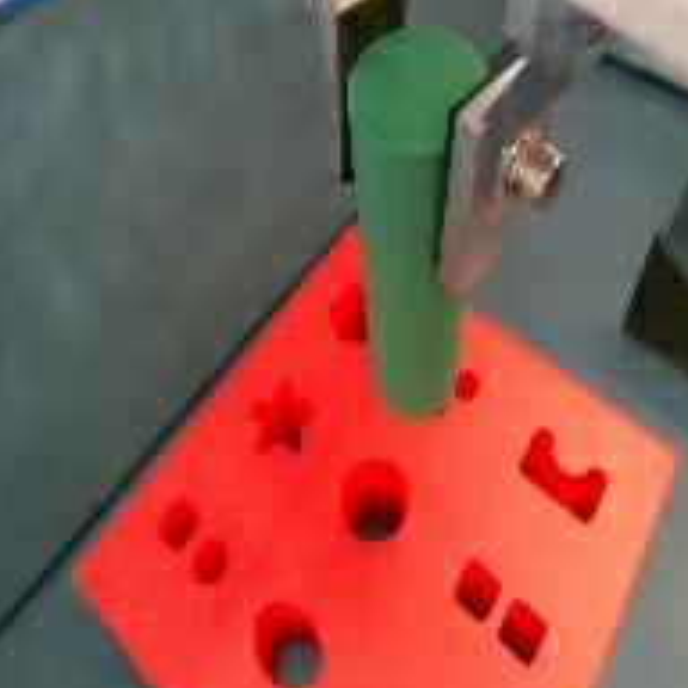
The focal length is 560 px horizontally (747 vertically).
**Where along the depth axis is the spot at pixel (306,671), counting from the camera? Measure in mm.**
309 millimeters.

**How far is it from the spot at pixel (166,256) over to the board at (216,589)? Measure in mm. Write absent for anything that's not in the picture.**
175 millimeters.

